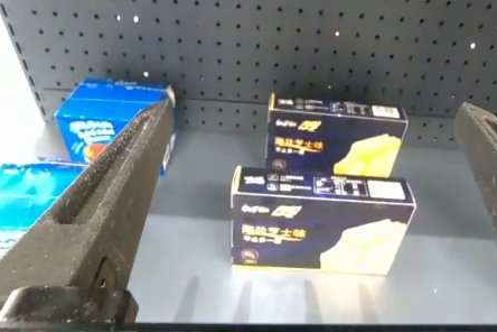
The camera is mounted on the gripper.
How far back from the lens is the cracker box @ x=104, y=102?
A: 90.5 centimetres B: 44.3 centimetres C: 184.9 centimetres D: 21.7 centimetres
B
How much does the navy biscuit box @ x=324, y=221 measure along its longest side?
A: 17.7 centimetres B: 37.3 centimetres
A
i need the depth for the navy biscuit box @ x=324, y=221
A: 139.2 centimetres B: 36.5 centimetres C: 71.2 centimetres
B
